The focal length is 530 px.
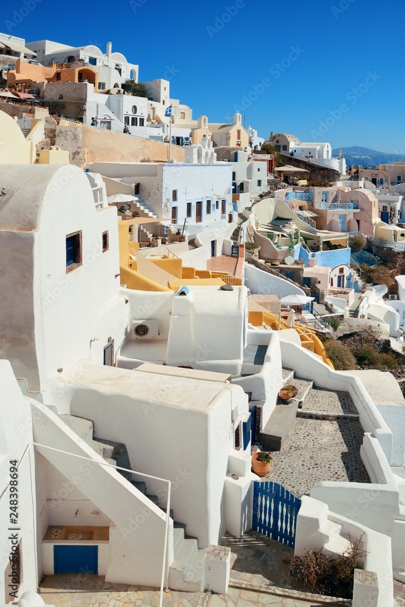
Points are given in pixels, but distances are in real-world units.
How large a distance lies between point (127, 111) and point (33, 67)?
9.03 m

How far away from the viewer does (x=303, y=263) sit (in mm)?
38406

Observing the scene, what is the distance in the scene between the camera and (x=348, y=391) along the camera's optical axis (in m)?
14.2

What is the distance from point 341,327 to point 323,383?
15.5m

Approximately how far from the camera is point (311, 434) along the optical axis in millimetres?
12203

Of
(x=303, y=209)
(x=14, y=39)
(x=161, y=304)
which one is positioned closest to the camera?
(x=161, y=304)

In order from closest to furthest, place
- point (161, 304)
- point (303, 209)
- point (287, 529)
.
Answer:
point (287, 529) → point (161, 304) → point (303, 209)

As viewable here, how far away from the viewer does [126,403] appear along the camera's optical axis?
8.88 m

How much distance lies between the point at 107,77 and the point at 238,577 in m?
52.5

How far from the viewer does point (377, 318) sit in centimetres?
3409

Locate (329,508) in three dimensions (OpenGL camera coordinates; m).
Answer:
(2.36, -3.81, -9.92)

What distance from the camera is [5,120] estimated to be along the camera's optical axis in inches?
570

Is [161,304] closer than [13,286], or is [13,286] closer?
[13,286]

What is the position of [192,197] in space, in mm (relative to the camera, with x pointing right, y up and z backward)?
(-604, 6199, -31188)

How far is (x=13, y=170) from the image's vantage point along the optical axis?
937 centimetres

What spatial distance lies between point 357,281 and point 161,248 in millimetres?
22218

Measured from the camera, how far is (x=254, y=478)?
972 centimetres

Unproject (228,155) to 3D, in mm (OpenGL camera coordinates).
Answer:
(2438, 13864, -49781)

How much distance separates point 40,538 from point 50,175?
5867mm

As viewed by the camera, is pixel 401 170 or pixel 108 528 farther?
pixel 401 170

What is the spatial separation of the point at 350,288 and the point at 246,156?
17.8 m

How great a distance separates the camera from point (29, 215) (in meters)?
8.45

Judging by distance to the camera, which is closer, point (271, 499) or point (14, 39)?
point (271, 499)
